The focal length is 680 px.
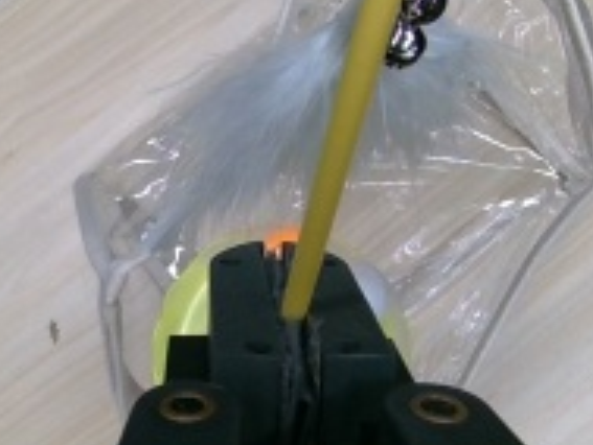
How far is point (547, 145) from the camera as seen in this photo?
17.99 inches

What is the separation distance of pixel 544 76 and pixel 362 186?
13.6cm

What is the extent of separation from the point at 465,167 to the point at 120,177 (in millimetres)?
225

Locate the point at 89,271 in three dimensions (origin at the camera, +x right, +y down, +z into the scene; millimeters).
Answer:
(-140, 33, 444)

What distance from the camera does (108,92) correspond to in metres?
0.466

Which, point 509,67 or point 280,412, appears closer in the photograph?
point 280,412

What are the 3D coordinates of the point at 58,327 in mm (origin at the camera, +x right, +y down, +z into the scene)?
(-159, 70, 436)

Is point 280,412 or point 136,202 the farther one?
point 136,202

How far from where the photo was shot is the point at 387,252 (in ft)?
1.471

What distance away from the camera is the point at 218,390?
0.250ft

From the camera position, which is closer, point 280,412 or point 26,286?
point 280,412

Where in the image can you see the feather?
(287,104)

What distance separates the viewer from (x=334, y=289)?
114 millimetres

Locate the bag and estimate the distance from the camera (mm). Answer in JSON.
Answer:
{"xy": [506, 158], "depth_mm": 459}

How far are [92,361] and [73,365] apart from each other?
13mm

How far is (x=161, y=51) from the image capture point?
18.56 inches

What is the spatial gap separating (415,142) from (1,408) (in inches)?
12.77

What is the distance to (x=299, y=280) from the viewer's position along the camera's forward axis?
0.328ft

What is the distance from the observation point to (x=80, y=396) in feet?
1.405
